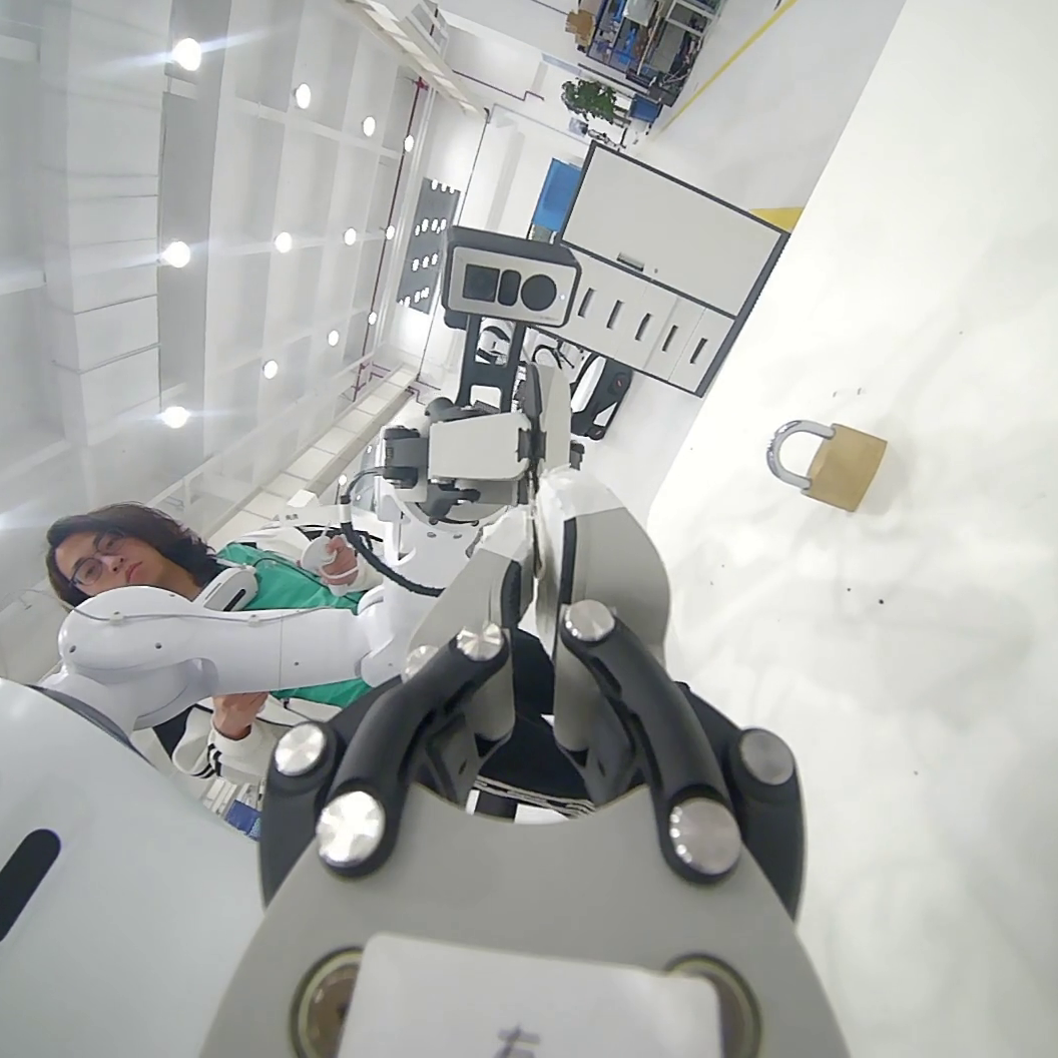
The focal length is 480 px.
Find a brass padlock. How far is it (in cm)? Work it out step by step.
Location: (848, 469)
Edge pixels: (809, 497), (836, 423)
Apparent span = √((836 − 809)² + (497 − 423)²) = 79 px
Actual span ≈ 4.5 cm
Distance = focal length × actual span / apparent span = 480 × 4.5 / 79 = 27.3 cm
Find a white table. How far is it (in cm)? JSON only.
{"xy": [968, 752], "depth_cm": 17.8}
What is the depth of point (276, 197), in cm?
431.3
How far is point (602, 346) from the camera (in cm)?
217.2
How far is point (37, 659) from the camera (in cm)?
382.3
